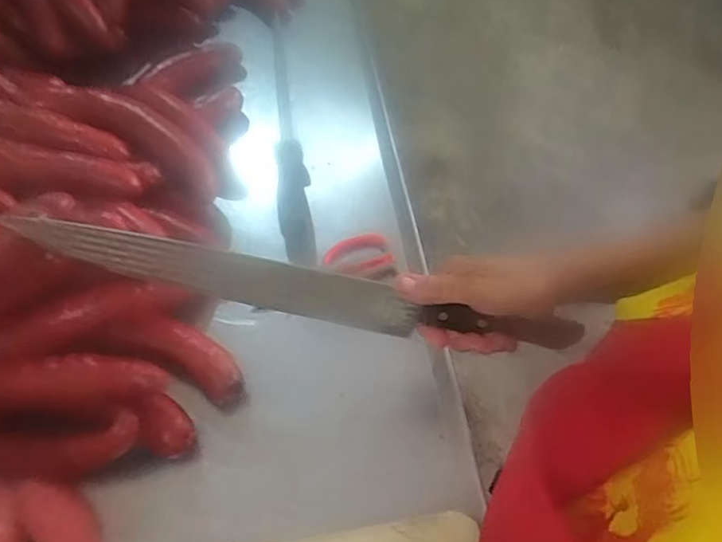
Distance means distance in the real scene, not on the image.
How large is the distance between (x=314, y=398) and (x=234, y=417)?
85 millimetres

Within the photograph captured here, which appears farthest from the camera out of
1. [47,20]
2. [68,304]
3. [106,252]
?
[47,20]

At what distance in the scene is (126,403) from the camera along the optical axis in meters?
0.464

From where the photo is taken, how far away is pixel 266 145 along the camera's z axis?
845 millimetres

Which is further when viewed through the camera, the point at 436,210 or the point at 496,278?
the point at 436,210

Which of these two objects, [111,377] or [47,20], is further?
[47,20]

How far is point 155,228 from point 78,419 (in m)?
0.184

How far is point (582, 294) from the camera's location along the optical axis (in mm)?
423

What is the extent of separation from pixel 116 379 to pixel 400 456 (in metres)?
0.278

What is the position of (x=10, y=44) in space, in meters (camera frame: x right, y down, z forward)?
(-0.450, -0.291, 0.721)

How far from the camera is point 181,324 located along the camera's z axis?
1.702 feet

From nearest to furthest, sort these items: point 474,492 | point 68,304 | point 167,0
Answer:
1. point 68,304
2. point 474,492
3. point 167,0

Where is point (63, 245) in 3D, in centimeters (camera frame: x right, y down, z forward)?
(-19.7, -1.7, 37.5)

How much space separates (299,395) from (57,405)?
0.209 meters

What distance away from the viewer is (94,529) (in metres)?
0.450

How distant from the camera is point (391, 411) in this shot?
0.573 m

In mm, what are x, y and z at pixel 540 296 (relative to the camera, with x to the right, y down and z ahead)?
(131, 19, 404)

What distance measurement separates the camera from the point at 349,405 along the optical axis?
0.565 meters

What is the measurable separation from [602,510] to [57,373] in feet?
1.321

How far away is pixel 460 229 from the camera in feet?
6.428

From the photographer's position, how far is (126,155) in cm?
59.7

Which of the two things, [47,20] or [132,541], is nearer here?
[132,541]

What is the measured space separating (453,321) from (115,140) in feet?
1.340
